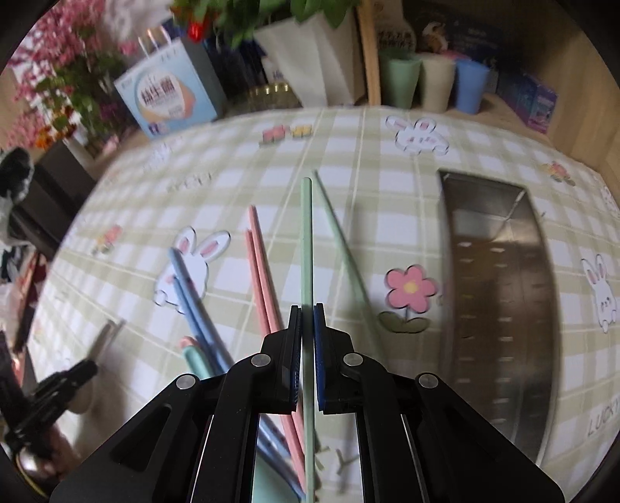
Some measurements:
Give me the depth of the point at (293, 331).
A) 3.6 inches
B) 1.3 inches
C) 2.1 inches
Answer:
A)
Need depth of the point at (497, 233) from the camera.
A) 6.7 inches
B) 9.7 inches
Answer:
A)
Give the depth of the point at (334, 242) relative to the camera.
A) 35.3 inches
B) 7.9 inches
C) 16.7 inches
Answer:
B)
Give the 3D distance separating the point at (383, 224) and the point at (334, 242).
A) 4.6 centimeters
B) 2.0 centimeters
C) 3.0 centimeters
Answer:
A)
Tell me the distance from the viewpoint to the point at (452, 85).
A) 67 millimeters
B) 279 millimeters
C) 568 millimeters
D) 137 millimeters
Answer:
B)
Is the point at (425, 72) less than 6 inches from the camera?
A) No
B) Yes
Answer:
A)
